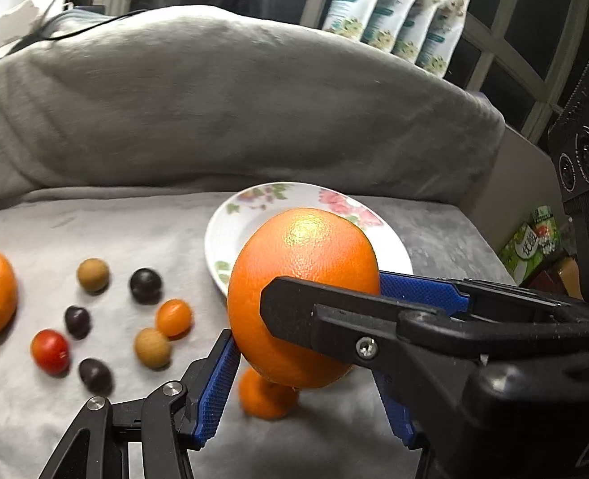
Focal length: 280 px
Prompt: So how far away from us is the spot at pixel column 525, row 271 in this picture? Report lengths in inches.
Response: 21.9

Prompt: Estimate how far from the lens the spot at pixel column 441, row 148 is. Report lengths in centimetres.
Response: 34.5

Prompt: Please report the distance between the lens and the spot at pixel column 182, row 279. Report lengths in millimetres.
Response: 212

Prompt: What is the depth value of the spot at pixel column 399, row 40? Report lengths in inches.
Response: 15.4

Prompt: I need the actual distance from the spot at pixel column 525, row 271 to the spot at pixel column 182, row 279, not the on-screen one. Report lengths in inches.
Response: 31.5

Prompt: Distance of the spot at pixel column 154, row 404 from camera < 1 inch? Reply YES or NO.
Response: NO

